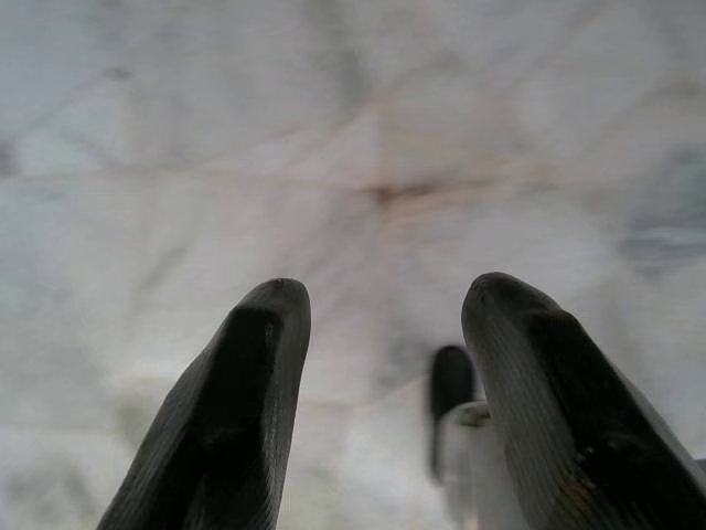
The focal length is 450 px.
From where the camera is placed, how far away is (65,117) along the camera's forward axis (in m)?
0.844

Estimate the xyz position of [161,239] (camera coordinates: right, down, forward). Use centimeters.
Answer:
(-35.2, -4.8, 81.0)

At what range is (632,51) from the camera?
2.710ft

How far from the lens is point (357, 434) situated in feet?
2.230

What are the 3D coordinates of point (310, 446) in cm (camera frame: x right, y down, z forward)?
(-7.1, 27.6, 68.4)

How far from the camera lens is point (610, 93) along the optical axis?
82.1 cm

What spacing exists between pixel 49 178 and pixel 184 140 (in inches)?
10.62

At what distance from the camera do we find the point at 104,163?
832 mm

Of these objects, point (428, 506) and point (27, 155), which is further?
point (27, 155)

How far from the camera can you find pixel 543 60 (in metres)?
0.824

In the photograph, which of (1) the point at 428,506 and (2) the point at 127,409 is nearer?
(1) the point at 428,506

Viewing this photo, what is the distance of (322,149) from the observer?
0.808 meters

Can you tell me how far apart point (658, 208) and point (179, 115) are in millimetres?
889

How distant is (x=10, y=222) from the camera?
32.96 inches

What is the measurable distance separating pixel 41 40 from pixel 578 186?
1.045 m

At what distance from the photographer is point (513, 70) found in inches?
32.35

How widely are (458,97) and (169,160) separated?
541 mm

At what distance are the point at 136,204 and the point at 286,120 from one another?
1.033 feet

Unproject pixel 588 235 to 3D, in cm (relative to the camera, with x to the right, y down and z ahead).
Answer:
(41.1, -5.3, 79.4)

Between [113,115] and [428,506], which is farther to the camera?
[113,115]

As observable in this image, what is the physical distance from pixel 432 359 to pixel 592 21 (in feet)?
2.292
